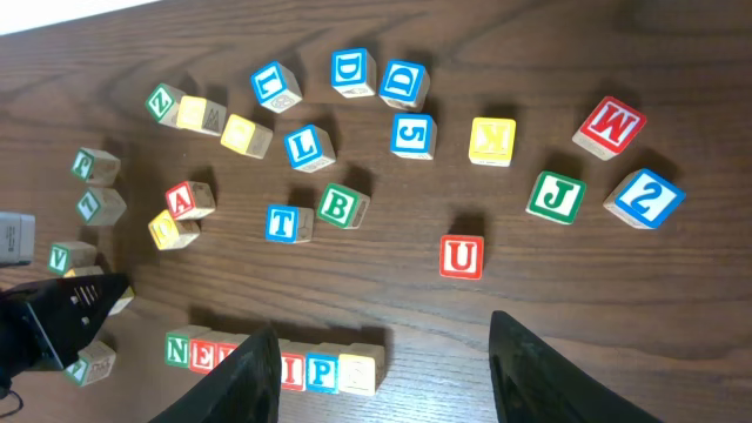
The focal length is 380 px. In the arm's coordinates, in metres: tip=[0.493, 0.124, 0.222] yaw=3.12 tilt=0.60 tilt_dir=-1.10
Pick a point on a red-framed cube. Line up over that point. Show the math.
Red-framed cube: pixel (461, 254)
Where the gripper would land: (455, 280)
Offset right in the picture ~ 0.005 m
Offset up in the picture ~ 0.019 m
Picture right, in the arm's axes = (cos(yaw), sin(yaw)) = (cos(3.12), sin(3.12)) = (-1.000, 0.022)
Picture up, in the arm's axes = (-sin(yaw), cos(yaw)) = (-0.022, -1.000)
Move = offset right * picture right + offset up * picture up = 0.005 * (-1.000, 0.022) + 0.019 * (-0.022, -1.000) = (-0.005, -0.019) m
Target = tip + move = (0.493, 0.124) + (-0.005, -0.019) = (0.488, 0.105) m
Length of the move = sqrt((-0.005)**2 + (-0.019)**2) = 0.01965 m
Lined up to begin with (within 0.02 m)? 0.01965 < 0.02, so yes
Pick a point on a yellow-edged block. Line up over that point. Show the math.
Yellow-edged block: pixel (173, 234)
Where the gripper would land: (455, 280)
Offset right in the picture ~ -0.267 m
Offset up in the picture ~ 0.034 m
Picture right, in the arm's axes = (cos(yaw), sin(yaw)) = (cos(3.12), sin(3.12)) = (-1.000, 0.022)
Picture up, in the arm's axes = (-sin(yaw), cos(yaw)) = (-0.022, -1.000)
Move = offset right * picture right + offset up * picture up = -0.267 * (-1.000, 0.022) + 0.034 * (-0.022, -1.000) = (0.266, -0.040) m
Target = tip + move = (0.493, 0.124) + (0.266, -0.040) = (0.759, 0.084) m
Length of the move = sqrt(0.266**2 + (-0.040)**2) = 0.269 m
Lined up to begin with (within 0.02 m)? 0.269 >= 0.02, so no
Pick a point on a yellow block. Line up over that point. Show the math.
Yellow block: pixel (491, 139)
Where the gripper would land: (455, 280)
Offset right in the picture ~ 0.028 m
Offset up in the picture ~ 0.103 m
Picture right, in the arm's axes = (cos(yaw), sin(yaw)) = (cos(3.12), sin(3.12)) = (-1.000, 0.022)
Picture up, in the arm's axes = (-sin(yaw), cos(yaw)) = (-0.022, -1.000)
Move = offset right * picture right + offset up * picture up = 0.028 * (-1.000, 0.022) + 0.103 * (-0.022, -1.000) = (-0.030, -0.102) m
Target = tip + move = (0.493, 0.124) + (-0.030, -0.102) = (0.463, 0.022) m
Length of the move = sqrt((-0.030)**2 + (-0.102)**2) = 0.106 m
Lined up to begin with (within 0.02 m)? 0.106 >= 0.02, so no
